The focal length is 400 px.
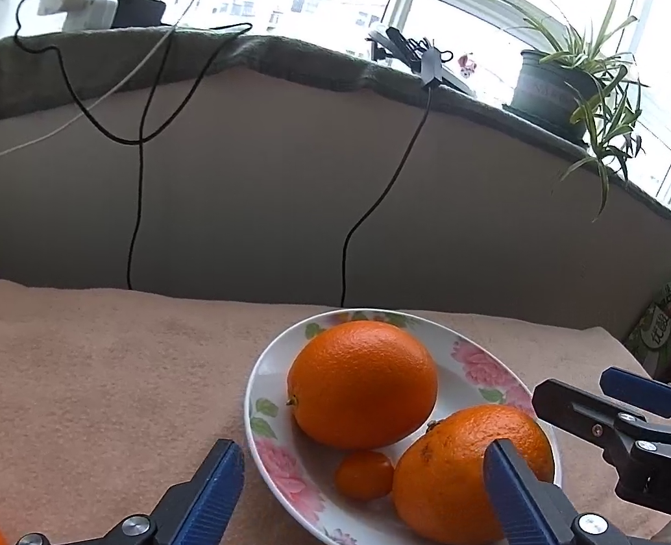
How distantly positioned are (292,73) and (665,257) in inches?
29.20

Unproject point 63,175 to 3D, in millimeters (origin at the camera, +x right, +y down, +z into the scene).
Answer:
(-276, -111, 331)

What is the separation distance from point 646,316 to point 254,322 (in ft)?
2.688

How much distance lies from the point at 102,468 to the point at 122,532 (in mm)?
119

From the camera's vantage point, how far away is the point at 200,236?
39.8cm

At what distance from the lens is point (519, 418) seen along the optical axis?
0.142 meters

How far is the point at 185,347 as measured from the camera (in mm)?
237

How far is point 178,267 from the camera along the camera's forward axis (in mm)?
409

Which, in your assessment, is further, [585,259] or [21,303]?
[585,259]

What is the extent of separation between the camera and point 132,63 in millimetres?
301

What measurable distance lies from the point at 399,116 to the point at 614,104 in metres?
0.280

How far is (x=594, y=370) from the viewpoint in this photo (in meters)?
0.333

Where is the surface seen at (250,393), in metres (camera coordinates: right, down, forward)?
(-0.041, 0.057, 0.181)

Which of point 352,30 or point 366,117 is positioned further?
point 352,30

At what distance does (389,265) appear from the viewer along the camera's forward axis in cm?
47.2

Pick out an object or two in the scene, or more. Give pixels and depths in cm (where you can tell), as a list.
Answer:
- small mandarin [364, 475]: 16.6 cm
- white floral plate [276, 466]: 15.3 cm
- potted plant [561, 84]

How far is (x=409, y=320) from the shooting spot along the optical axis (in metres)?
0.267

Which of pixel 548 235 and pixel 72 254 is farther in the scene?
pixel 548 235
